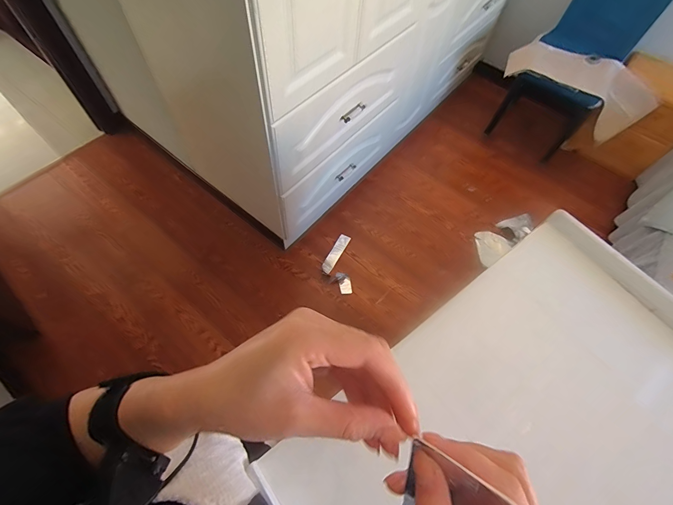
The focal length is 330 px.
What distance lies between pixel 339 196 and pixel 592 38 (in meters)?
1.533

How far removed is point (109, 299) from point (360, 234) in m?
1.145

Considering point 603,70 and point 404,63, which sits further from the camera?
point 603,70

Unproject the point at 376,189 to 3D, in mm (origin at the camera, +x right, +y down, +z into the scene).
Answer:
(208, -327, 1705)

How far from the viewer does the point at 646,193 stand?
158.8cm

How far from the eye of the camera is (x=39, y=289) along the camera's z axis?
1.338 metres

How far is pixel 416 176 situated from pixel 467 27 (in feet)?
2.455

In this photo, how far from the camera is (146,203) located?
166.6cm

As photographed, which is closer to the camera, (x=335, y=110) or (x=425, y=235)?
(x=335, y=110)

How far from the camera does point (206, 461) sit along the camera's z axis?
0.408 metres

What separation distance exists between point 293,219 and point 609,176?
1.782 metres

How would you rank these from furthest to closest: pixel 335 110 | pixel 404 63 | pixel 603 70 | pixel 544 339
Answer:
pixel 603 70, pixel 404 63, pixel 335 110, pixel 544 339

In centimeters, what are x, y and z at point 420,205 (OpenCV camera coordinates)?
(44.1, -24.5, 170.5)

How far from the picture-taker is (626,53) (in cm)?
160.7

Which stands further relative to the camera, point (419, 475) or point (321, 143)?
point (321, 143)

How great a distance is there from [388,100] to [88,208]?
149.9cm

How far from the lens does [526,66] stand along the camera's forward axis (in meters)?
1.532

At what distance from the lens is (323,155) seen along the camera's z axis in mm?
1236

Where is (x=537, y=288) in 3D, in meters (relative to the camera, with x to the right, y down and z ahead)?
(0.433, 0.077, 0.703)

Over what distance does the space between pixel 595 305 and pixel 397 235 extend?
0.960 m

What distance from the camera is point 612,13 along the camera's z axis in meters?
1.584

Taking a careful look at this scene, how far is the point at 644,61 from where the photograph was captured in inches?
62.83

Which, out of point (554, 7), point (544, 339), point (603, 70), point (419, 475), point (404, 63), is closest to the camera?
point (419, 475)
